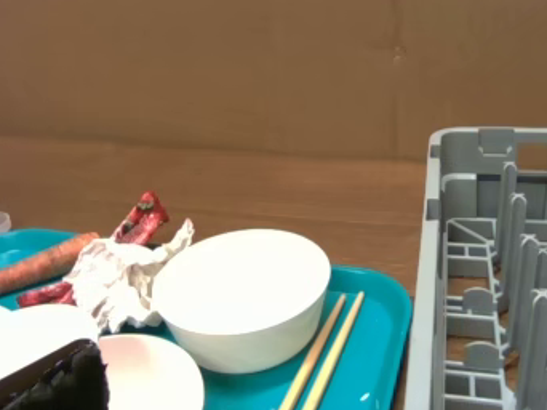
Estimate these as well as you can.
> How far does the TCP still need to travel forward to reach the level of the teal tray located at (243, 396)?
161 mm more.
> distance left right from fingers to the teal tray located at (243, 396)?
Something like 66 mm left.
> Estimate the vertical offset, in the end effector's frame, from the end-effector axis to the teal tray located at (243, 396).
It's 181 mm down in the gripper's frame.
